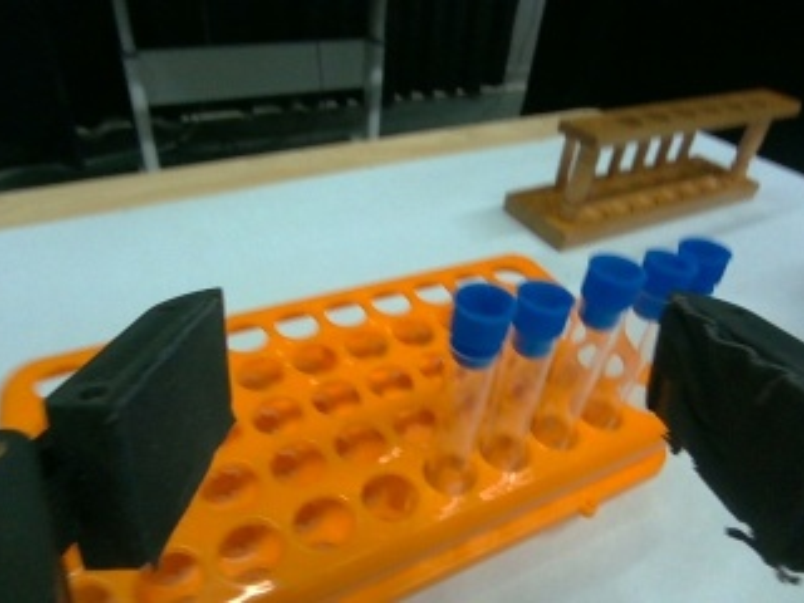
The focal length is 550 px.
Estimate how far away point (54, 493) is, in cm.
6.2
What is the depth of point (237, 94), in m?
1.713
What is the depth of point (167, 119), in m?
2.076
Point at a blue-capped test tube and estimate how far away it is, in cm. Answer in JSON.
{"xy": [483, 310], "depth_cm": 15.2}
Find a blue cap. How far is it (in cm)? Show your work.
Position in the image: (614, 282)
Edge pixels: (597, 329), (621, 257)
Span in the image = √((621 − 597)² + (329 − 257)²) = 76 px
Real span ≈ 2.2 cm
Distance from the camera = focal length × real span ÷ span in the image = 550 × 2.2 ÷ 76 = 15.9 cm
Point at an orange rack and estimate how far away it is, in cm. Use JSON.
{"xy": [317, 521], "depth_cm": 17.1}
